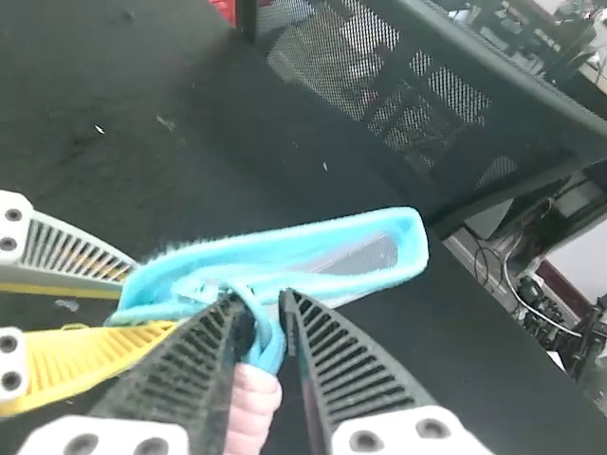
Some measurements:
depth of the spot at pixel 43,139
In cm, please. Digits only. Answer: 38.9
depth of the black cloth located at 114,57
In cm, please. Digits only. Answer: 47.7
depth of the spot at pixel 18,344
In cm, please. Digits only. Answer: 15.1
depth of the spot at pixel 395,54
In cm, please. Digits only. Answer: 48.1
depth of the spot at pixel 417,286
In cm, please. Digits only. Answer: 44.5
